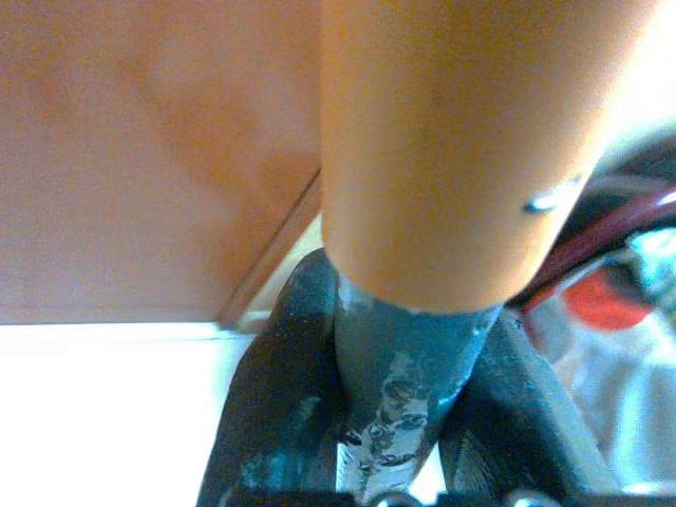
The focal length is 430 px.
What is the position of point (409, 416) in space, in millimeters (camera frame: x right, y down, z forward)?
(10, 24, 63)

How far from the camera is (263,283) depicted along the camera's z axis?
83.9 cm

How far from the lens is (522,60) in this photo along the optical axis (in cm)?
3.9

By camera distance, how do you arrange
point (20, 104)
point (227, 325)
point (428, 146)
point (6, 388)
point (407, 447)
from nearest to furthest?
point (428, 146), point (407, 447), point (20, 104), point (6, 388), point (227, 325)

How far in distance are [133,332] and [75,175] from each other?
1.253 feet

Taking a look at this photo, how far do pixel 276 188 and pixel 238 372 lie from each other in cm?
59.9

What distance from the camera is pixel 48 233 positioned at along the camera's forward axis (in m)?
0.588

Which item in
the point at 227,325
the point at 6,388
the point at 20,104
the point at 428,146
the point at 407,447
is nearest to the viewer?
the point at 428,146

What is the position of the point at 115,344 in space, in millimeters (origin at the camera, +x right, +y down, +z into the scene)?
(-414, 166, 776)

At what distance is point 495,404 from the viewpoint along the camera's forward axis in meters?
0.059

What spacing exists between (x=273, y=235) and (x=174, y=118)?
304mm

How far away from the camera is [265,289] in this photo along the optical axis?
857mm

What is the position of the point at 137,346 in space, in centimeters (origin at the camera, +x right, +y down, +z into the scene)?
(-38.1, 17.3, 79.2)

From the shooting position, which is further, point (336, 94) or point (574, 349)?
point (574, 349)

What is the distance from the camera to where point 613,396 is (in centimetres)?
74.7

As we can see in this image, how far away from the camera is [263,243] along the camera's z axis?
0.771 m

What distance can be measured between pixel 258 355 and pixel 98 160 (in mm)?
532

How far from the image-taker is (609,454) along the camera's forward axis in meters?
0.740

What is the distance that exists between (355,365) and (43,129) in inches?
20.53

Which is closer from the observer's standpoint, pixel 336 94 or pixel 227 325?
pixel 336 94

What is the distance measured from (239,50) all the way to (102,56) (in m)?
0.126

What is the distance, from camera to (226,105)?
19.09 inches

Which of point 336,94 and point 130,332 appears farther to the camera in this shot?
point 130,332
